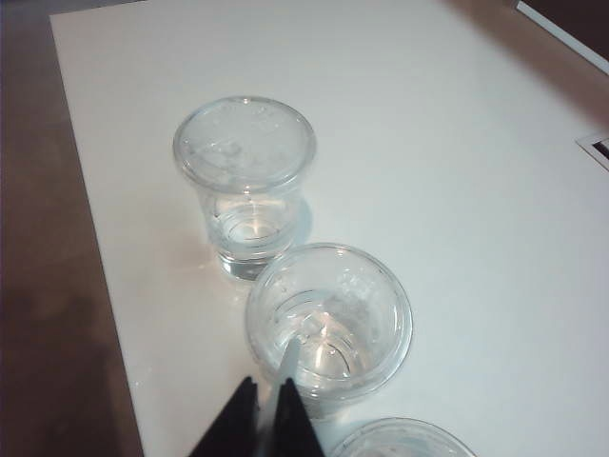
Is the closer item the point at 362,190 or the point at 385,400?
the point at 385,400

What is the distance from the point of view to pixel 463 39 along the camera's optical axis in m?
0.665

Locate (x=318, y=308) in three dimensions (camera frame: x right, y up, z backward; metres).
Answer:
(0.005, -0.048, -0.253)

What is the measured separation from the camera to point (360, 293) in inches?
10.03

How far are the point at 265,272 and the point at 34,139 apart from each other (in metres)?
1.589

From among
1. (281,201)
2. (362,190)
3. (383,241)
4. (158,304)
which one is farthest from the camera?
(362,190)

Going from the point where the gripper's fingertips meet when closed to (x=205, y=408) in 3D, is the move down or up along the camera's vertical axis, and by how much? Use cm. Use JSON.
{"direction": "down", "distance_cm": 10.0}

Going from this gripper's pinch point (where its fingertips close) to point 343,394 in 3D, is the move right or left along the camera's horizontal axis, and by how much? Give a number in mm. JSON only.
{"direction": "right", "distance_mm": 26}

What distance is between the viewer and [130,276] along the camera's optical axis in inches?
15.46

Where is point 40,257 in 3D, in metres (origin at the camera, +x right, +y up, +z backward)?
(-0.748, -0.084, -1.207)

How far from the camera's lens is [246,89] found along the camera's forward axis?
0.566 m

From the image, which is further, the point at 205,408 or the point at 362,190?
the point at 362,190

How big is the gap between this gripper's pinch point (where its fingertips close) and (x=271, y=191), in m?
0.189

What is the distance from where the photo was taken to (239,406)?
0.288ft

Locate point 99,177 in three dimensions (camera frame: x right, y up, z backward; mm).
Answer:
(-223, 53, -461)

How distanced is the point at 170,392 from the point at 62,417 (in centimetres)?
81.2

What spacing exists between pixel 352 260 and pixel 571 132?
43.1cm

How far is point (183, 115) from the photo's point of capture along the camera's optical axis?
527 millimetres

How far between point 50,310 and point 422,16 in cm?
108.8

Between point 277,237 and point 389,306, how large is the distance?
0.403ft

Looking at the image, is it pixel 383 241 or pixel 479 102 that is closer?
pixel 383 241

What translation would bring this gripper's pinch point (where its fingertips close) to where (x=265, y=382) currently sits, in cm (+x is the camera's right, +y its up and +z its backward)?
(-2.6, -8.5, -24.6)

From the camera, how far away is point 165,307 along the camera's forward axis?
1.235 ft

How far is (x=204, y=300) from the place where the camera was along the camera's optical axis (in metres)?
0.382

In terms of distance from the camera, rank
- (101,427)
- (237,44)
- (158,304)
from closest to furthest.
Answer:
1. (158,304)
2. (237,44)
3. (101,427)

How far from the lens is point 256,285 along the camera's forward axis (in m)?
0.258

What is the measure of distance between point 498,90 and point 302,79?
26.6 centimetres
